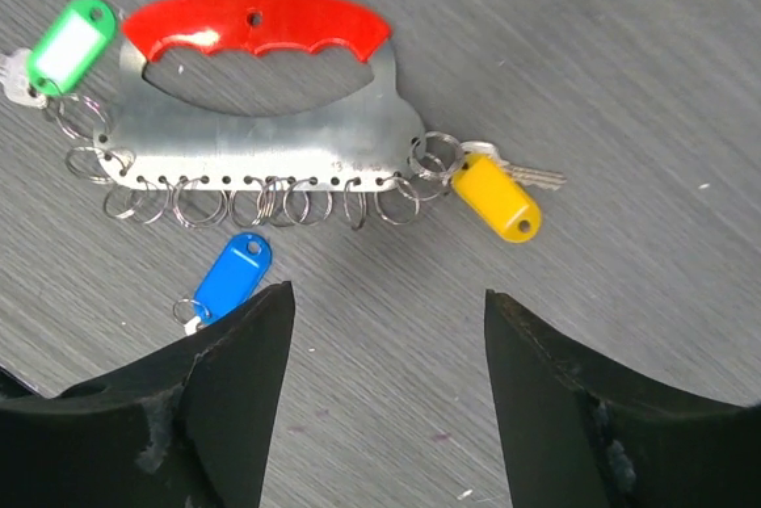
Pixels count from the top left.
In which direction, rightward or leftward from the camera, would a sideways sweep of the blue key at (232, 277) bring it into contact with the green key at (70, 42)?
leftward

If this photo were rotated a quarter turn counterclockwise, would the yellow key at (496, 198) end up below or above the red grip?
above

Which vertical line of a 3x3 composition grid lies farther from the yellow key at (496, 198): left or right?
left

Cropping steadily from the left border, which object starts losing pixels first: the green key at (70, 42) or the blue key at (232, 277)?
the green key

